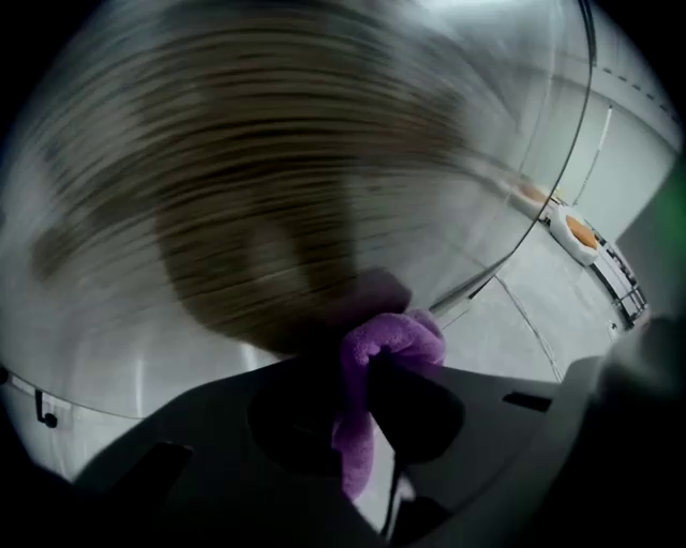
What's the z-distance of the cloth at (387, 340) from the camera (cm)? 9.4cm from the camera.
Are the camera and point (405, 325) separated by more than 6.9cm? yes
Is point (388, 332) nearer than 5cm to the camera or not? no
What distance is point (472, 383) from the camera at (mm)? It's 49mm away.
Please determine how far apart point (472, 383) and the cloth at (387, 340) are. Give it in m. 0.053m
